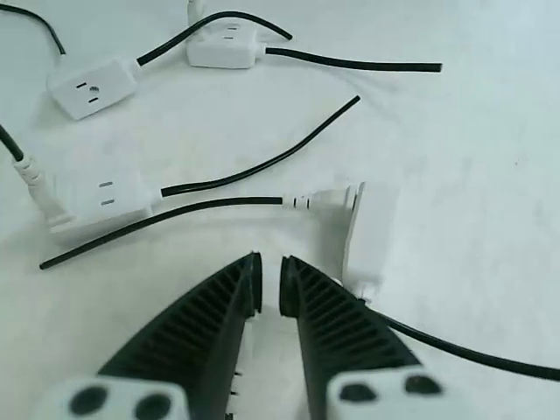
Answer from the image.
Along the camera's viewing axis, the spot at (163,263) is 20.8 cm out.
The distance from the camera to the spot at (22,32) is 33.6 cm.
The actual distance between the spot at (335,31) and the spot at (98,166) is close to 20.9 cm.
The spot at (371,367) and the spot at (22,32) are 38.8 cm apart.
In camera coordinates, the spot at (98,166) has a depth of 24.7 cm.
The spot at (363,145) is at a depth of 24.9 cm.
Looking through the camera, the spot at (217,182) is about 23.2 cm away.
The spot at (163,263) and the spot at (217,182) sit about 5.6 cm from each other.
